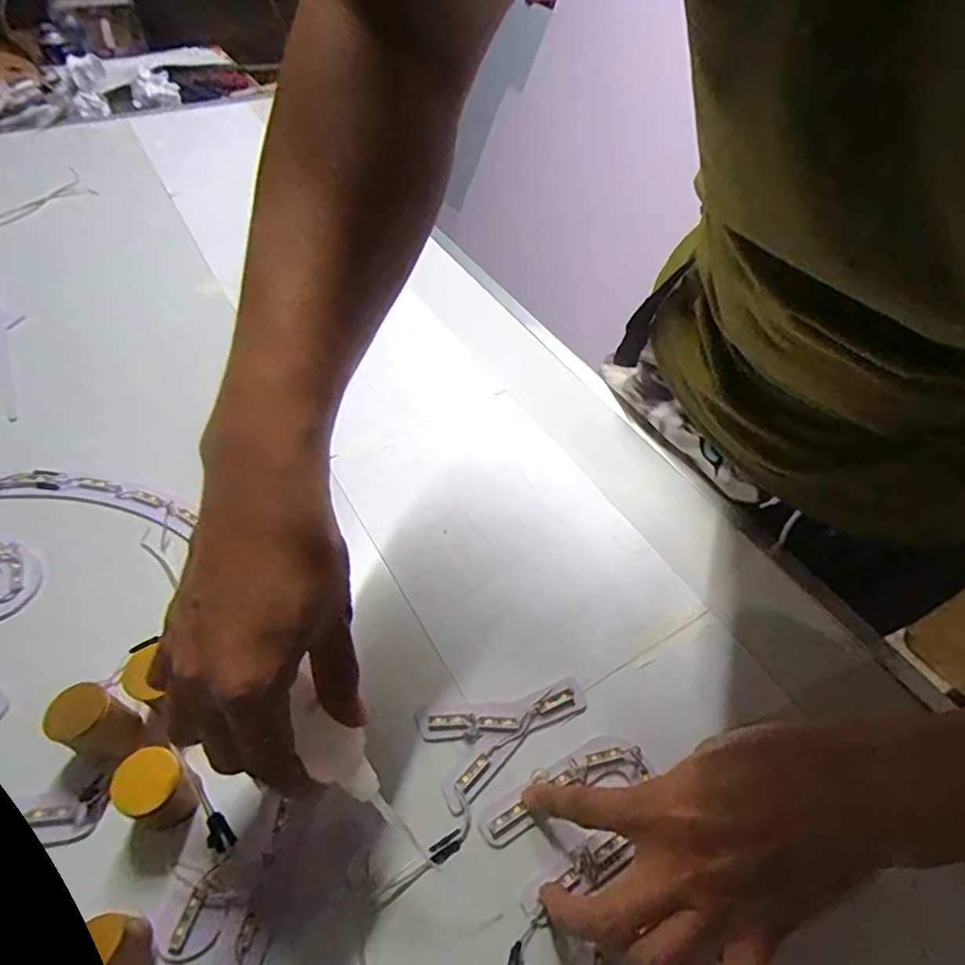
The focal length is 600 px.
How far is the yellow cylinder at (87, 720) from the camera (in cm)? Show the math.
Edge pixels: (57, 694), (132, 752)
Actual span ≈ 5.5 cm
Span in pixels = √((132 − 57)² + (752 − 694)²) = 95 px
Depth = focal length × actual span ÷ span in pixels = 600 × 5.5 ÷ 95 = 34.7 cm
